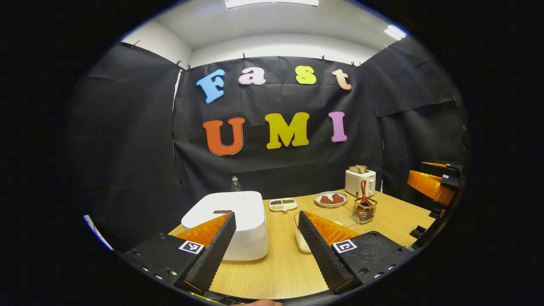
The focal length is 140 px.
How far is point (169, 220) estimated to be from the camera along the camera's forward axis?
636mm

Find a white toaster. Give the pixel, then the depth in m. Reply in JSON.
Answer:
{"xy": [352, 182], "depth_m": 0.672}

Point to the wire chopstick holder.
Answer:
[364,212]

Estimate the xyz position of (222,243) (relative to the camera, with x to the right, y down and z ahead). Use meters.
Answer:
(-0.043, 0.087, 0.090)

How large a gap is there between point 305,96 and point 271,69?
0.373m

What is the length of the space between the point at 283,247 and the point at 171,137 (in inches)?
40.42

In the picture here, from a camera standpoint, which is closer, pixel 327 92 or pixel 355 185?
pixel 355 185

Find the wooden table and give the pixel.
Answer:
(280,263)

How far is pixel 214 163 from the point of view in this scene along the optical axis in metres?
0.898

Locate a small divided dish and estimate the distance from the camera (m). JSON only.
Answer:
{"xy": [283, 205], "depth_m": 0.685}

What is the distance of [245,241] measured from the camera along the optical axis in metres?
0.232

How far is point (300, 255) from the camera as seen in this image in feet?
0.935

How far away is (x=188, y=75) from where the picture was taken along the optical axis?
0.825 meters

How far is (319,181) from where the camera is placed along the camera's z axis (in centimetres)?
99.5

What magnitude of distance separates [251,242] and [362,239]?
0.258 meters

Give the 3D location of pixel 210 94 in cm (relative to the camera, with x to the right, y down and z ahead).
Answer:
(-46.9, -53.6, 86.4)

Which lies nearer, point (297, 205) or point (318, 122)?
point (297, 205)

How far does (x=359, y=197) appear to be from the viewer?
0.594 metres

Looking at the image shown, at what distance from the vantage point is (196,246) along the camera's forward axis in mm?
60

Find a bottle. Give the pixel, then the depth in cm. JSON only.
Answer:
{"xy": [235, 183], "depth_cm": 66.6}

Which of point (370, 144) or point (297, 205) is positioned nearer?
point (297, 205)

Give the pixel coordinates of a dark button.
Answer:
(222, 211)

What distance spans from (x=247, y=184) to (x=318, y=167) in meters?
0.544
